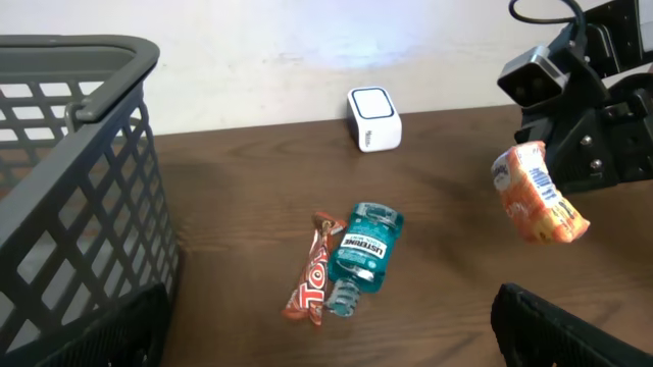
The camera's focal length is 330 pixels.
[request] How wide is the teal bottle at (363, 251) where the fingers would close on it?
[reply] roughly 6.5 cm
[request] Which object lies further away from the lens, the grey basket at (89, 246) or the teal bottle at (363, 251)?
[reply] the teal bottle
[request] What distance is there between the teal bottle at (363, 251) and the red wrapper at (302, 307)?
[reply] roughly 10.1 cm
